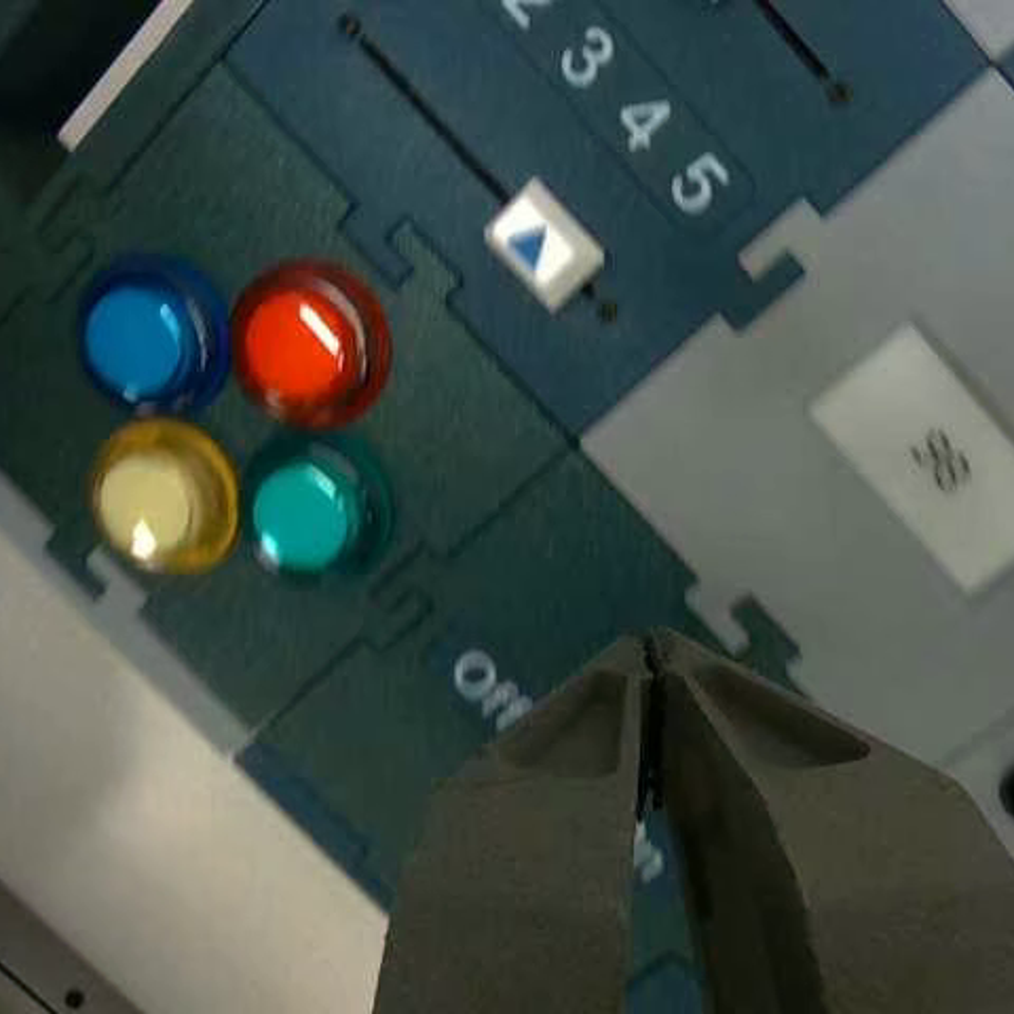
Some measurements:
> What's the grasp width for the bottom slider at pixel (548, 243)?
1.9 cm
